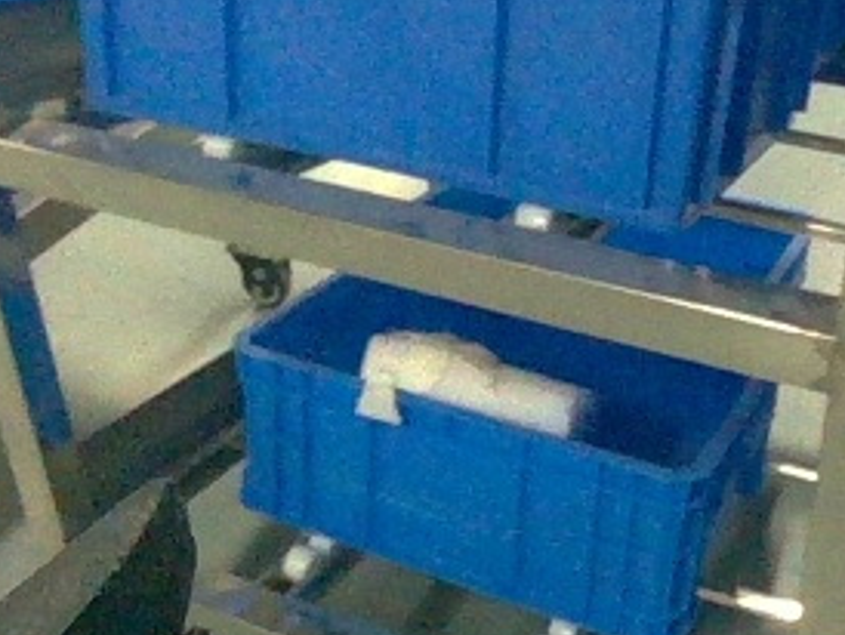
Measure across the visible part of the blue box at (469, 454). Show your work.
Actual size ~ 40.1 cm
Endpoints: (249, 399), (715, 517)
Size in the image = sqrt((715 - 249)**2 + (517 - 399)**2) = 481 px
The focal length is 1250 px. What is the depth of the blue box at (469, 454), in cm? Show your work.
Distance from the camera = focal length * actual size / size in the image = 1250 * 40.1 / 481 = 104.2 cm
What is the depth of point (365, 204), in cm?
76.7
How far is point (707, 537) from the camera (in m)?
1.009
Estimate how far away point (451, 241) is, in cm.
73.0
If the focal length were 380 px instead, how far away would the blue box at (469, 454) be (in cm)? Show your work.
Distance from the camera = focal length * actual size / size in the image = 380 * 40.1 / 481 = 31.7 cm
